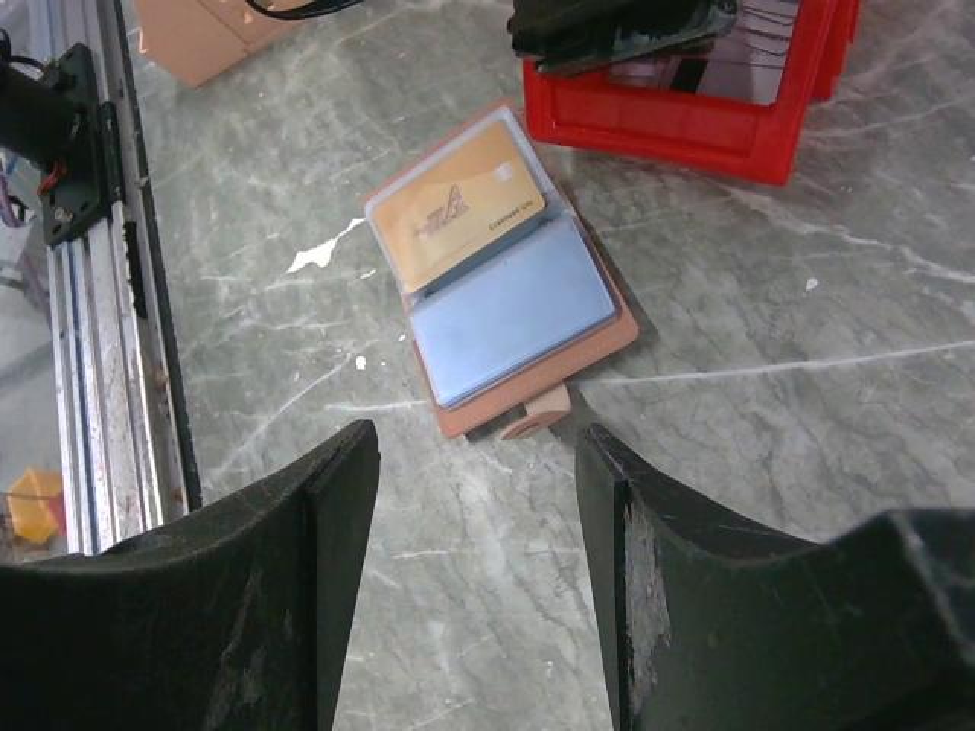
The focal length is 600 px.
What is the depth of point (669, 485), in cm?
9.9
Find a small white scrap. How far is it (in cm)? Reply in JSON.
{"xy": [320, 255], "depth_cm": 36.6}
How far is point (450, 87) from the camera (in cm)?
35.3
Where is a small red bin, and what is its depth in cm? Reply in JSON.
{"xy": [747, 140], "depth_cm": 23.0}
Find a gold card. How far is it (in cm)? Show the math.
Location: (476, 194)
Edge pixels: (387, 249), (524, 162)
Span in pixels = sqrt((524 - 387)**2 + (249 - 162)**2) = 162 px
Real span ~ 8.5 cm
Depth = focal length * real span / span in pixels = 600 * 8.5 / 162 = 31.5 cm
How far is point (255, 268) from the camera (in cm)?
38.8
